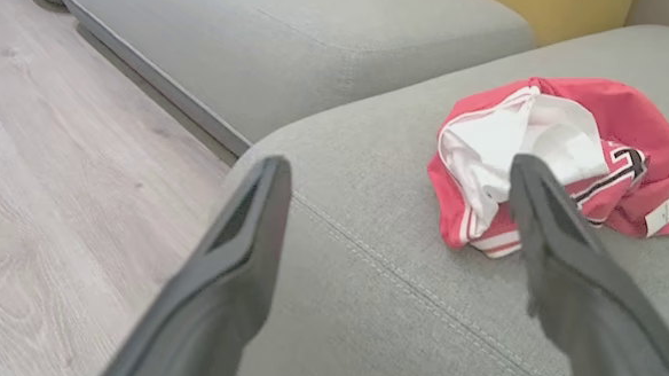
The spot at column 13, row 22 — depth?
A) 61.7 inches
B) 127.3 inches
Answer: A
The spot at column 438, row 336 — depth?
A) 62.7 inches
B) 24.8 inches
C) 15.6 inches
D) 39.5 inches
Answer: C
The spot at column 399, row 347 — depth?
A) 34.4 inches
B) 153.1 inches
C) 16.3 inches
D) 72.6 inches
Answer: C
